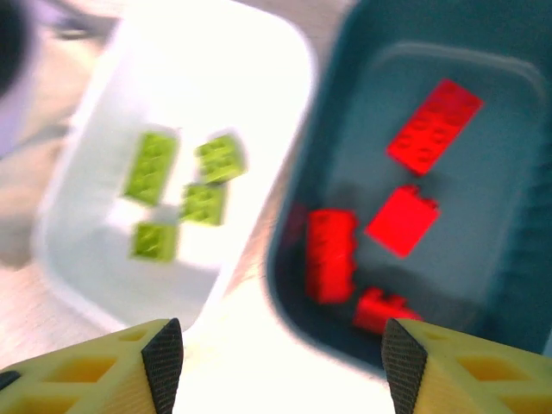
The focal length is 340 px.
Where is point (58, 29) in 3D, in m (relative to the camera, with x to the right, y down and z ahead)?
(-0.221, -0.182, 0.337)

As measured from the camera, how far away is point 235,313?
0.285m

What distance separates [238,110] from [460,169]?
18.4 cm

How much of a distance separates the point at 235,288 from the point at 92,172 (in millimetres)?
155

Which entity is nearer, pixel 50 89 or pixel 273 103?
pixel 273 103

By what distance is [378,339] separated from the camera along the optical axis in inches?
9.23

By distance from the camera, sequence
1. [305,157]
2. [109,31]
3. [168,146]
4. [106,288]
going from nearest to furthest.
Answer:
[305,157] → [106,288] → [168,146] → [109,31]

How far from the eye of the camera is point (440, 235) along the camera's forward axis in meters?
0.247

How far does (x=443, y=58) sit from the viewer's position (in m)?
0.252

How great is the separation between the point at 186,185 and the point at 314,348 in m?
0.178

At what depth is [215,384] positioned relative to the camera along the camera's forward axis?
0.934 feet

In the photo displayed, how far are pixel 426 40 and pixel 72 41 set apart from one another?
0.309m

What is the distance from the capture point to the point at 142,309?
266mm

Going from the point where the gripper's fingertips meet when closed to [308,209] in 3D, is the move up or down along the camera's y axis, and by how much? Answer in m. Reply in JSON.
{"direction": "up", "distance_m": 0.036}

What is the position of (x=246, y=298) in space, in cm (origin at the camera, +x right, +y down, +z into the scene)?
(-2.6, 7.4, 28.4)

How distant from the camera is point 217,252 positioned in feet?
0.950

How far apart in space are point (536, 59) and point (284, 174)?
191mm

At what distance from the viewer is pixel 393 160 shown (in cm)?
25.9

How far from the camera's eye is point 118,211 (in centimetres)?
31.9

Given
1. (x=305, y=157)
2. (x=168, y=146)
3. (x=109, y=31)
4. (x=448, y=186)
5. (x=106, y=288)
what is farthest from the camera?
(x=109, y=31)

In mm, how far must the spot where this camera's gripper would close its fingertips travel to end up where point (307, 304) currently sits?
153

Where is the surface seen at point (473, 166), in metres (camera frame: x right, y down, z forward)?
(0.143, -0.032, 0.245)

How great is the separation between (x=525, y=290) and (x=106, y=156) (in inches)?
12.87

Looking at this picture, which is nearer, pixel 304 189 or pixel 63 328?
pixel 304 189

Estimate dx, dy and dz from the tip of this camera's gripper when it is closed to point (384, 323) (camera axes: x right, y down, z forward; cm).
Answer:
(6.9, 4.0, 12.9)

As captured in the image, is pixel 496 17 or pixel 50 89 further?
pixel 50 89

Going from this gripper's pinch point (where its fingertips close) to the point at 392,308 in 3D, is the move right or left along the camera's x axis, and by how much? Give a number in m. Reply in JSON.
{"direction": "right", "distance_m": 0.075}
